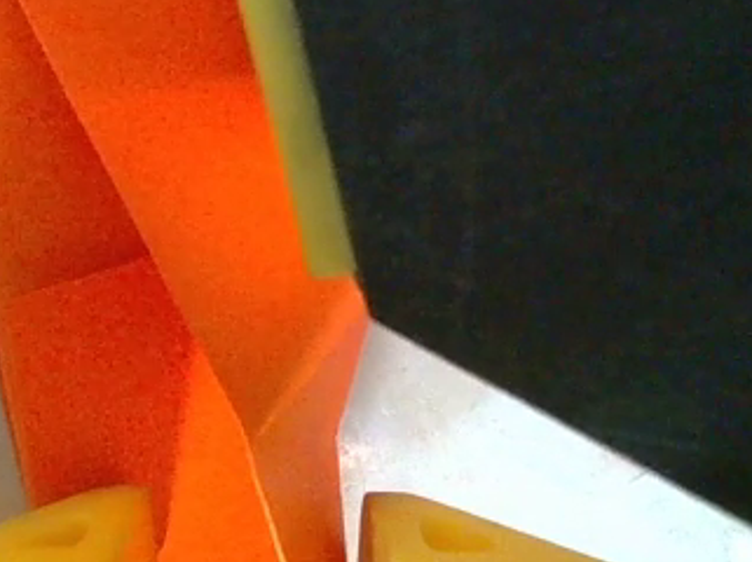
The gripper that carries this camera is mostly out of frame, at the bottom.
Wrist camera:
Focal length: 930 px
[request] The orange sheet @ (174, 354): how do the jaws need to move on all three axes to get there (centimeters)?
[reply] 0.8 centimeters left, 1.7 centimeters up and 0.8 centimeters forward to reach the orange sheet @ (174, 354).
